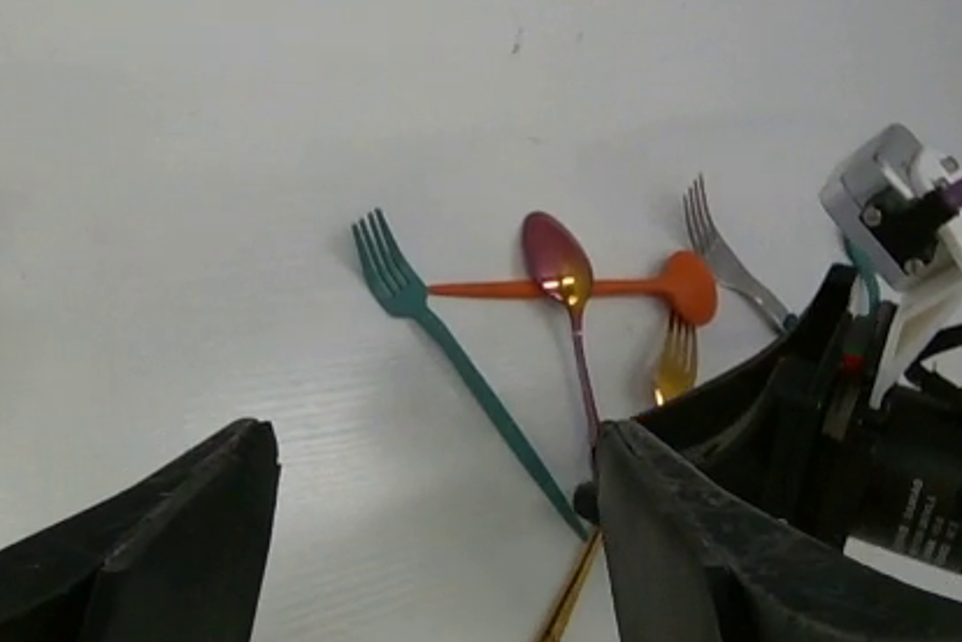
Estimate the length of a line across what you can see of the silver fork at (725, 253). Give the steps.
Actual size ≈ 9.0 cm
Opposite edges: (685, 192), (772, 324)
Apparent size = √((772 - 685)² + (324 - 192)²) = 158 px
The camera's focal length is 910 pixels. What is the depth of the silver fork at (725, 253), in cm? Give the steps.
Distance from the camera = focal length × actual size / apparent size = 910 × 9.0 / 158 = 51.8 cm
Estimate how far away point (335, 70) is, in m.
0.415
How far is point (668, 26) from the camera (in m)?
0.529
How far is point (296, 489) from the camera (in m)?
0.361
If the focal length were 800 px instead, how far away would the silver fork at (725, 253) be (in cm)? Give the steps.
Distance from the camera = focal length × actual size / apparent size = 800 × 9.0 / 158 = 45.6 cm
